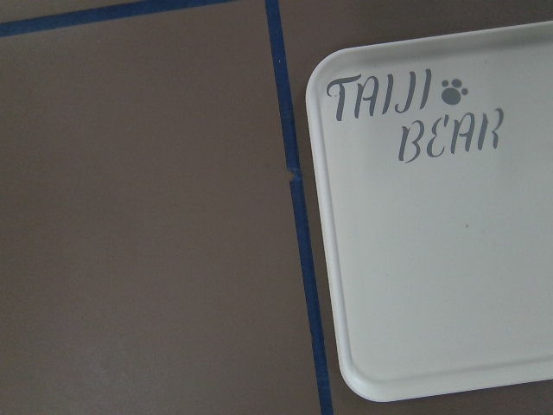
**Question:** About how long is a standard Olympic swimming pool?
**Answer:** An Olympic swimming pool is 50 metres long.

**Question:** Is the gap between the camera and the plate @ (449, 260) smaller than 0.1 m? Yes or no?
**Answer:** No.

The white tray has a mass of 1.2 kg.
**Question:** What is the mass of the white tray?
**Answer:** 1.2 kg

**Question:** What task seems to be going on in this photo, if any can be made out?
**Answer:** None clear; perhaps viewing a tray

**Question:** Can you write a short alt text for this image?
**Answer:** A white tray printed with "TAIJI BEAR" and a paw print lies on a brown surface marked with blue tape.

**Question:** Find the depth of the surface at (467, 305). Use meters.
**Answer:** The distance from the camera to the surface at (467, 305) is 0.316 m.

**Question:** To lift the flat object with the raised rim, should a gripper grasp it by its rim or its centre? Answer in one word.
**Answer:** Rim

